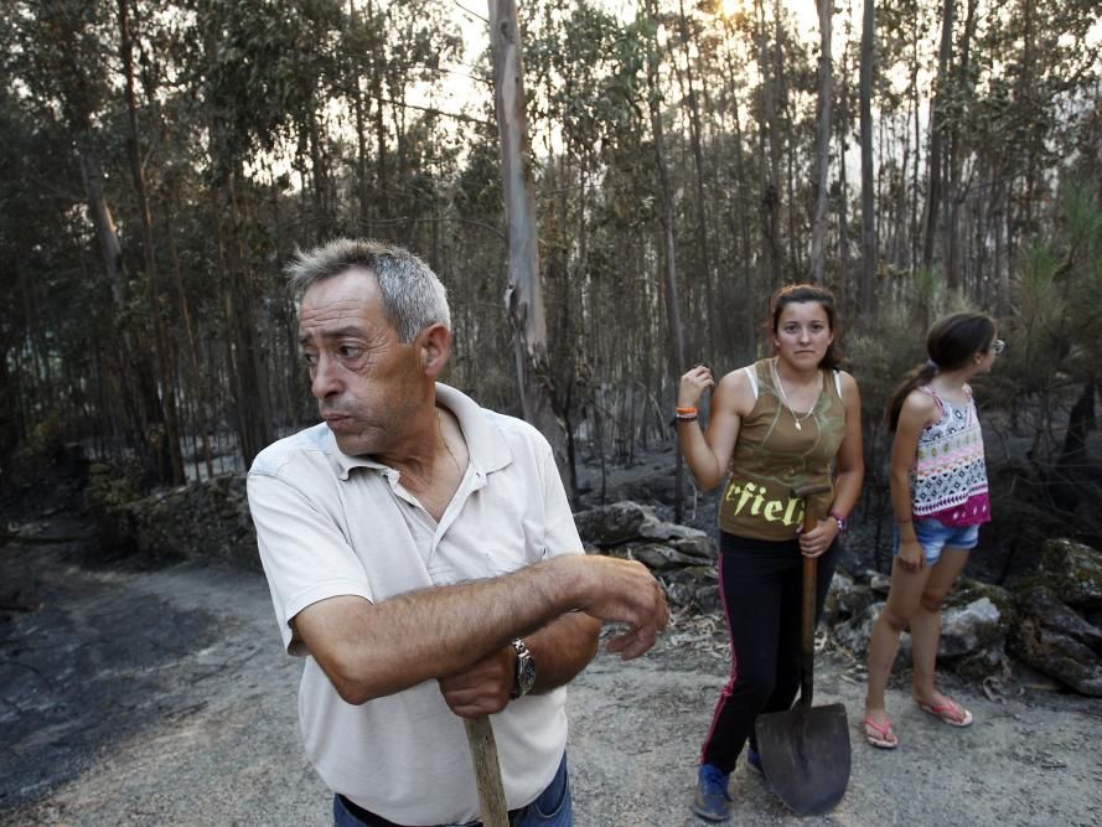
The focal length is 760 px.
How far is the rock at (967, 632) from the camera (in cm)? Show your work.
Edge pixels: (939, 646), (1006, 625)
Physical size ≈ 32.9 cm
Size in pixels = √((1006 - 939)² + (646 - 625)²) = 70 px
Depth = focal length · physical size / size in pixels = 760 · 32.9 / 70 = 357.2 cm
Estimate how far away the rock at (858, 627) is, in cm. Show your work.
Edge pixels: (882, 601), (861, 659)
Physical size ≈ 32.1 cm
Size in pixels = √((882 - 861)² + (659 - 601)²) = 62 px
Depth = focal length · physical size / size in pixels = 760 · 32.1 / 62 = 393.5 cm
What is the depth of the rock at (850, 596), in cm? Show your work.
Edge pixels: (850, 576), (827, 630)
Physical size ≈ 32.2 cm
Size in pixels = √((850 - 827)² + (630 - 576)²) = 59 px
Depth = focal length · physical size / size in pixels = 760 · 32.2 / 59 = 414.8 cm
